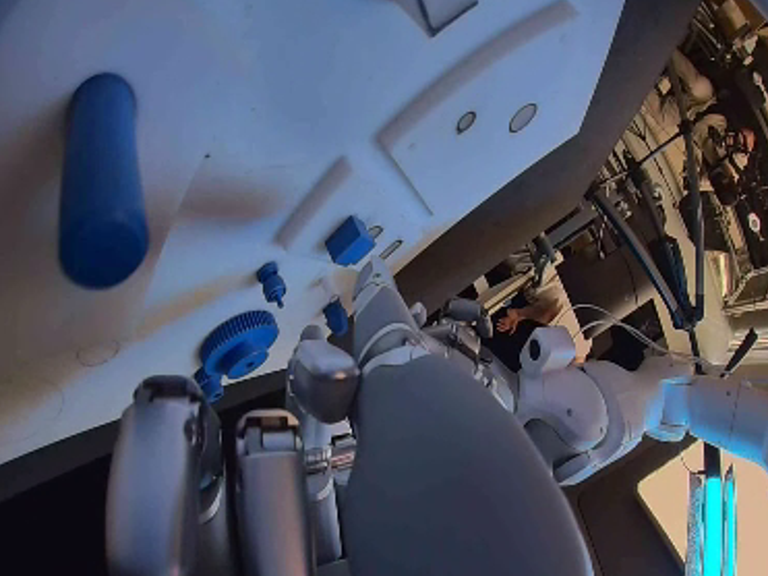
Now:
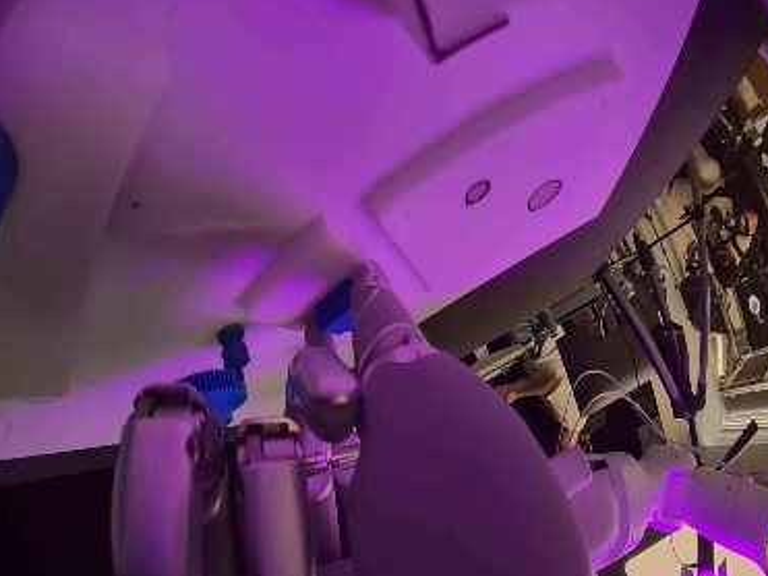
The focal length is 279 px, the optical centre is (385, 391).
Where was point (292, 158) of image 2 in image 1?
[323, 112]
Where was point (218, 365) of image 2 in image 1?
[257, 303]
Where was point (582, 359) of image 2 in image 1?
[583, 283]
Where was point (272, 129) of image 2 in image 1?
[309, 91]
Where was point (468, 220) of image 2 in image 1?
[460, 146]
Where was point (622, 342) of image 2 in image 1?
[620, 263]
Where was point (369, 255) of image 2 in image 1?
[380, 187]
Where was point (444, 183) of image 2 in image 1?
[438, 118]
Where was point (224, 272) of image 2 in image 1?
[266, 212]
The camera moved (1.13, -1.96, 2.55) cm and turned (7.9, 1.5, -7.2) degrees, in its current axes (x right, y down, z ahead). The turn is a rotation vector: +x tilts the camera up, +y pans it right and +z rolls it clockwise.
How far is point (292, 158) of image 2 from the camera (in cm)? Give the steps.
In image 1: (323, 112)
Lens distortion: too large to triangulate
Estimated depth: about 6.8 cm
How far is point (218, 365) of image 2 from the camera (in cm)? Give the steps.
In image 1: (257, 303)
Lens distortion: too large to triangulate
Estimated depth: about 14.6 cm
